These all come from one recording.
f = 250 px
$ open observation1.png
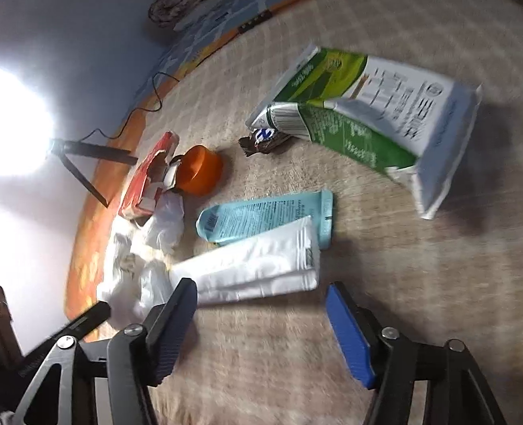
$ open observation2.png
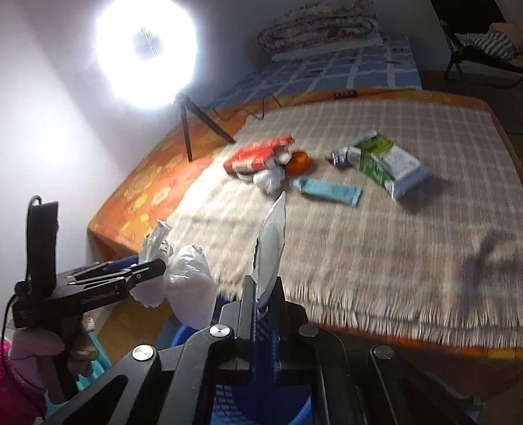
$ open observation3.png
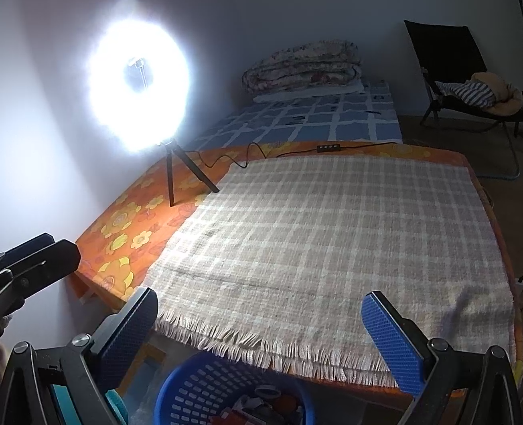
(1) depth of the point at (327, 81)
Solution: ~49.4 inches.
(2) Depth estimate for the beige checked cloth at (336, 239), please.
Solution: ~16.1 inches.
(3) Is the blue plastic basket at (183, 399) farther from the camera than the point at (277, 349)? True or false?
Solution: True.
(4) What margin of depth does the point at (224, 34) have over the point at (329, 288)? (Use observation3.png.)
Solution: ~42.5 inches.
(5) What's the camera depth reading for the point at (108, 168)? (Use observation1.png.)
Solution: ~23.6 inches.
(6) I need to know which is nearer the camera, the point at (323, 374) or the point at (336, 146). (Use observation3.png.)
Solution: The point at (323, 374).
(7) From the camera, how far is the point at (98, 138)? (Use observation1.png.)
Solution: ~31.6 inches.
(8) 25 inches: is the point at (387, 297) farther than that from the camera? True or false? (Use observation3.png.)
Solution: False.
